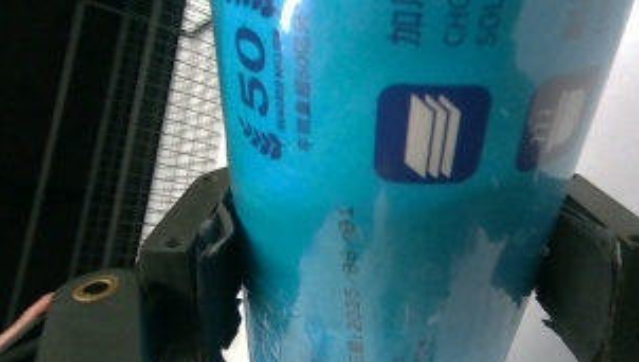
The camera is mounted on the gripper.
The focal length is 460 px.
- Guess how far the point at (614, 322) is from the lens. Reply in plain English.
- The distance from the camera to the point at (614, 322) is 6.9 cm.
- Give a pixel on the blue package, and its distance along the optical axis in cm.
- (405, 147), 5.5 cm
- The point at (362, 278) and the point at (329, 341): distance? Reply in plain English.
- Going straight from the point at (362, 278) to the point at (329, 341) covers 1.5 cm.
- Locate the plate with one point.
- I can't find the plate in this picture.
